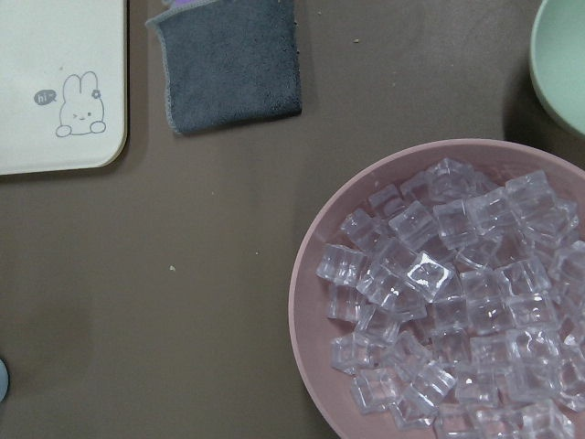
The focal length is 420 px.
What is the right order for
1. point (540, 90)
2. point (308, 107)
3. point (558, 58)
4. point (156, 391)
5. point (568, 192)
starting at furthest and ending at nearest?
point (156, 391), point (308, 107), point (558, 58), point (540, 90), point (568, 192)

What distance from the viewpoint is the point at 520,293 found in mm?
270

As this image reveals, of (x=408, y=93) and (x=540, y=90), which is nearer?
(x=540, y=90)

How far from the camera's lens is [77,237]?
1.381ft

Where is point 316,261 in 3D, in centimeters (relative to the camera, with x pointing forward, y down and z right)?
(27.9, 2.8, 1.5)

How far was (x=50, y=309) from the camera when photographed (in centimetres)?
42.6

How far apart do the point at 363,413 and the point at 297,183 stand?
18.5cm

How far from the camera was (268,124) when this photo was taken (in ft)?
1.219

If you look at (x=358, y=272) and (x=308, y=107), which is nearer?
(x=358, y=272)

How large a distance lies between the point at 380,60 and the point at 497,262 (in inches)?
7.24

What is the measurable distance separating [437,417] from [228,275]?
0.651 ft

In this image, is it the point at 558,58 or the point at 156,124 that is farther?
the point at 156,124

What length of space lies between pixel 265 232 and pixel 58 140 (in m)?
0.241

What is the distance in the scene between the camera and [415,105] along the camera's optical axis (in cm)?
33.9

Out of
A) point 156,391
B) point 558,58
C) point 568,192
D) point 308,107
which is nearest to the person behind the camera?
point 568,192

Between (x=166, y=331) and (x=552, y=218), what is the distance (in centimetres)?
32.2

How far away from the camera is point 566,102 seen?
0.940 ft

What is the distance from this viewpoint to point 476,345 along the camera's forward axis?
0.905 feet

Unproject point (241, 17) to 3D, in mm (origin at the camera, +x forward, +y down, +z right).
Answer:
(371, -176, -46)

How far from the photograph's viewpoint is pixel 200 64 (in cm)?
38.0

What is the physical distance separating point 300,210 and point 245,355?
0.135 metres

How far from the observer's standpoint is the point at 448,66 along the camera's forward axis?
333mm

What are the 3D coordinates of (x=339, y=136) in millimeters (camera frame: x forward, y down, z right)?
(354, -68, 39)
